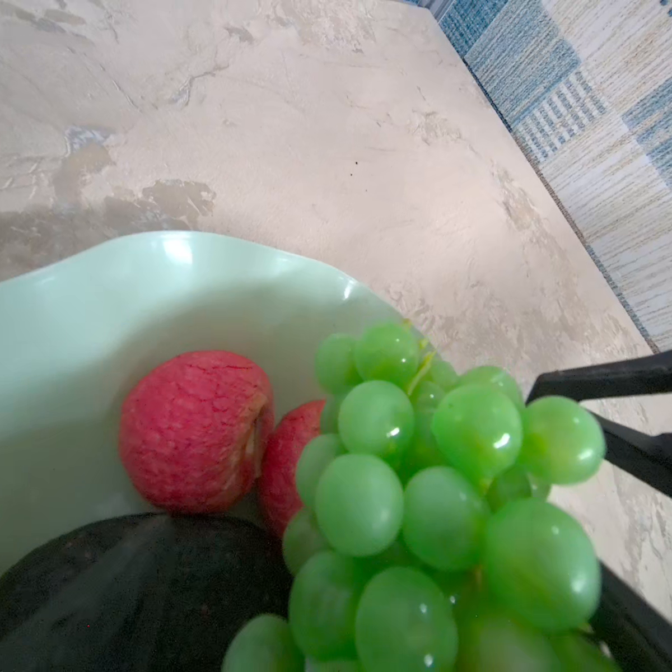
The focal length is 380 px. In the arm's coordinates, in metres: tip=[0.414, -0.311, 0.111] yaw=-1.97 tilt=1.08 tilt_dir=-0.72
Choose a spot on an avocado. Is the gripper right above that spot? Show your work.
Avocado: at (126, 587)
Spot straight below the gripper: (279, 547)
Error right in the image ≈ -0.047 m
Error up in the image ≈ -0.008 m
Image right, in the arm's axes = (cos(yaw), sin(yaw)) = (cos(-1.97), sin(-1.97)) = (-0.389, -0.921)
Image up, in the arm's axes = (-sin(yaw), cos(yaw)) = (0.921, -0.389)
Move = error right * image right + error up * image up = -0.047 * (-0.389, -0.921) + (-0.008) * (0.921, -0.389) = (0.011, 0.046) m
Goal = tip + move = (0.414, -0.311) + (0.011, 0.046) = (0.425, -0.265) m
Distance to move = sqrt(0.011^2 + 0.046^2) = 0.047 m
Lined up (within 0.02 m)? 0.047 >= 0.02, so no
